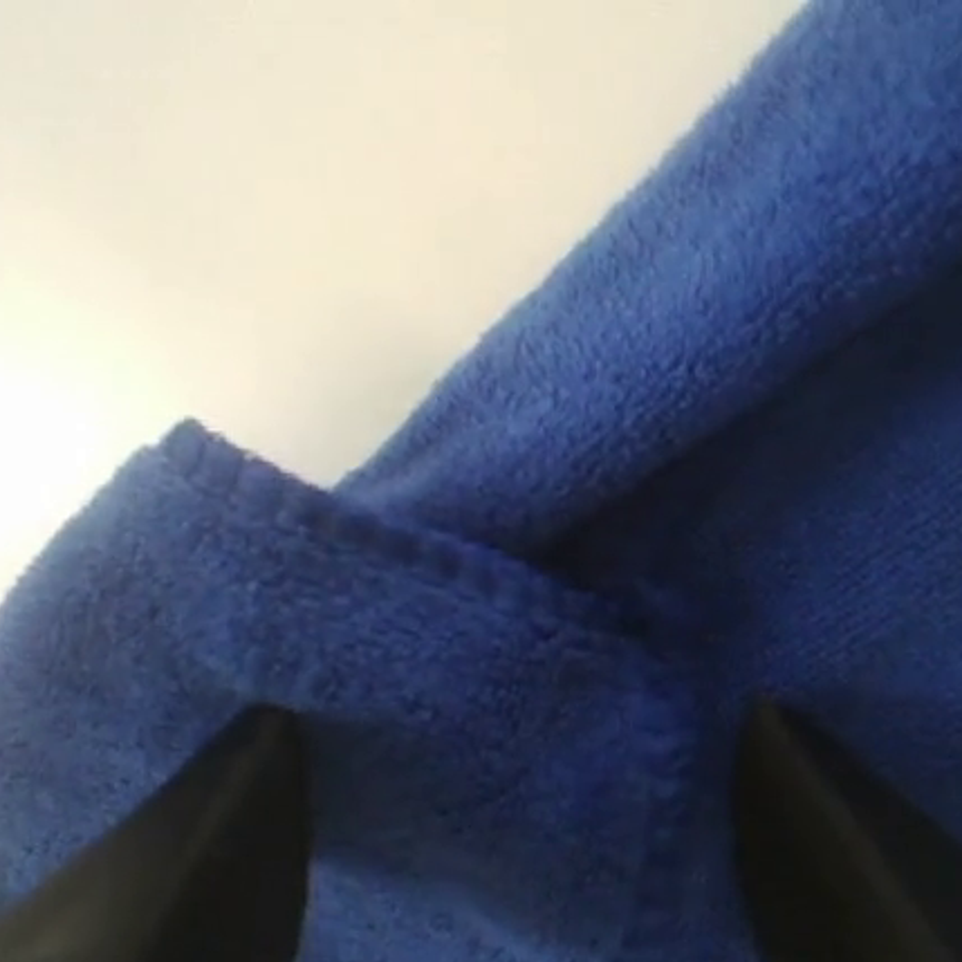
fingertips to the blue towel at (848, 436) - 5.3 cm
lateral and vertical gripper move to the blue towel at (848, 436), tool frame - right by 3.7 cm, up by 3.4 cm
